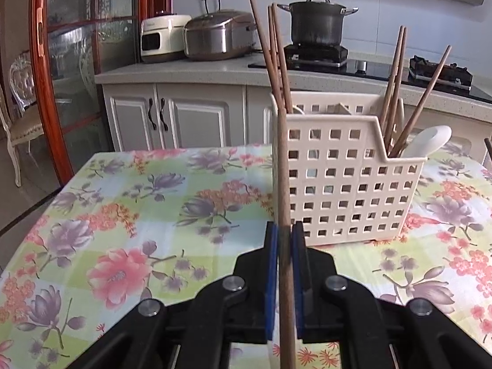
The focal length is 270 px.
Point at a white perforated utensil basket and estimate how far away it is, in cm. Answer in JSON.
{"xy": [348, 193], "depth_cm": 25.0}
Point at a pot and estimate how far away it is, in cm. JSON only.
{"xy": [317, 23], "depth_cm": 84.0}
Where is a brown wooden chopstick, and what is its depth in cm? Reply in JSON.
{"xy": [400, 143], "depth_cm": 27.3}
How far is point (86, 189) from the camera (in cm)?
35.9
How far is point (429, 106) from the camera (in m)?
0.621
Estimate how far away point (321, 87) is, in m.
0.702
